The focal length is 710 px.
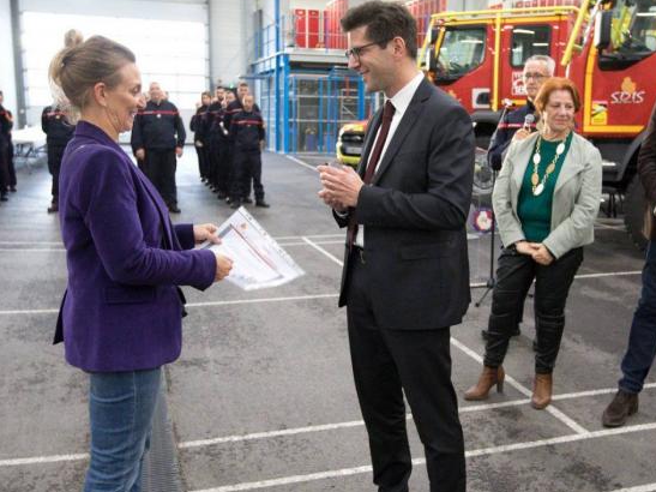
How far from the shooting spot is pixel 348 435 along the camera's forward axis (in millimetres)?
3542

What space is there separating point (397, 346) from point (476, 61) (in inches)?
426

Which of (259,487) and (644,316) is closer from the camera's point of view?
(259,487)

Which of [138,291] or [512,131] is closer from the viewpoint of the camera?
[138,291]

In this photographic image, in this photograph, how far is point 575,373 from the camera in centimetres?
440

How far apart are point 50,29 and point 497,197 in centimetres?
2712

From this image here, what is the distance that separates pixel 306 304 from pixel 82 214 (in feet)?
13.7

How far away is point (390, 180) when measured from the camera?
7.42 feet

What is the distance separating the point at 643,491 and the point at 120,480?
2.18 metres

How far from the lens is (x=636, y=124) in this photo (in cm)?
771

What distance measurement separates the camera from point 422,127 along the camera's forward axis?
7.25 ft

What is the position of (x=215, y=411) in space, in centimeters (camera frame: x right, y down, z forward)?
(-61, 89, 386)

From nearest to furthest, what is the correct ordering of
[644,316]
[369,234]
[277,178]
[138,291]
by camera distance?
[138,291], [369,234], [644,316], [277,178]

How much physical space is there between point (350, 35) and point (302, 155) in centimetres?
2071

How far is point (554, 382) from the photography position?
14.0 ft

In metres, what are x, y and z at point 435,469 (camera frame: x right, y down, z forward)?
(0.37, 0.76, 2.38)

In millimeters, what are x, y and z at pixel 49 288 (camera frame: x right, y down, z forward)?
(-2534, 389, 6607)

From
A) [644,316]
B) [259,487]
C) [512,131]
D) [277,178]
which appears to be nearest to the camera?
[259,487]

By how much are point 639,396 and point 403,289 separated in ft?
8.04

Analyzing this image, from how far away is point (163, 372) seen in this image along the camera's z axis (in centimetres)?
445

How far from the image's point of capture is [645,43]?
747 cm

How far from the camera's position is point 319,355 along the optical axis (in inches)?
186

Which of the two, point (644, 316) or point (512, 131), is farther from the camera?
point (512, 131)
